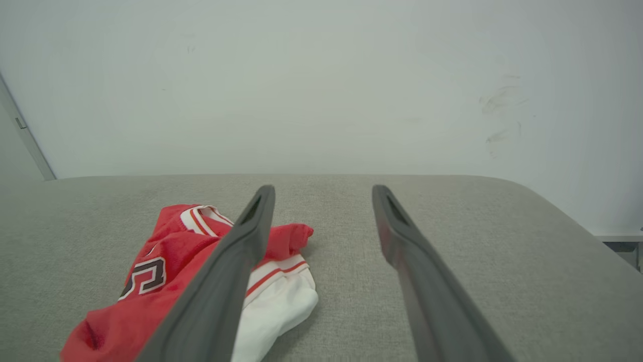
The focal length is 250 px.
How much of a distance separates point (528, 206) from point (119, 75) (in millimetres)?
967

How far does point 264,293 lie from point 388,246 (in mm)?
153

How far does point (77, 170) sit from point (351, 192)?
97.0 centimetres

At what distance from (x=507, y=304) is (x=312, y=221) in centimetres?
22.5

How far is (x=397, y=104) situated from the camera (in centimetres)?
59.7

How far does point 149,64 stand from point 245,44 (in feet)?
0.89

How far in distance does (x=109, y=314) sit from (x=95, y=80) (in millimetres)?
789

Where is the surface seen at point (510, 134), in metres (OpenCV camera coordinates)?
(0.472, -0.110, 0.593)

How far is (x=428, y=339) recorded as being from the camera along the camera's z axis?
0.06 meters

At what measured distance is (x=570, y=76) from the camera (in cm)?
52.2

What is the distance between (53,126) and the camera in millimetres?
743

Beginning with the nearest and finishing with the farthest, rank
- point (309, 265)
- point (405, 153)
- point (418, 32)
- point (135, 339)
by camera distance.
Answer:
point (135, 339) < point (309, 265) < point (418, 32) < point (405, 153)

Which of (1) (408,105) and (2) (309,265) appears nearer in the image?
(2) (309,265)

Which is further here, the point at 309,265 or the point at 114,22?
the point at 114,22

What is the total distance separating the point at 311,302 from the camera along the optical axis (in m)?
0.21

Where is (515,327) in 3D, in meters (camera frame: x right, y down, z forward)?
(0.169, 0.128, 0.202)

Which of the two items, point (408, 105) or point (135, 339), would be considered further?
point (408, 105)

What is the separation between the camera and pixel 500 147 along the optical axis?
60.8 cm

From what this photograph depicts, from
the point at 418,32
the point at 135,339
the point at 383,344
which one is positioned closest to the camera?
the point at 135,339

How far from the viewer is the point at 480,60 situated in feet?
1.75

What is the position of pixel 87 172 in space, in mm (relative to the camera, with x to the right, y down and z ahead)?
(-789, -21, 804)

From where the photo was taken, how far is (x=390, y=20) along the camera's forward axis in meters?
0.52

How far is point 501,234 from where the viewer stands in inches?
12.11
